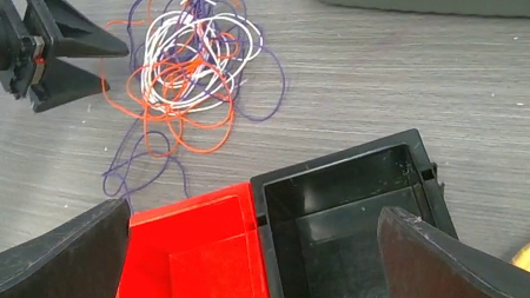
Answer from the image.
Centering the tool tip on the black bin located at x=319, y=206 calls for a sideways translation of 2 inches to the right.
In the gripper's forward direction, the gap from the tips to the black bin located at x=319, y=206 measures 5 inches.
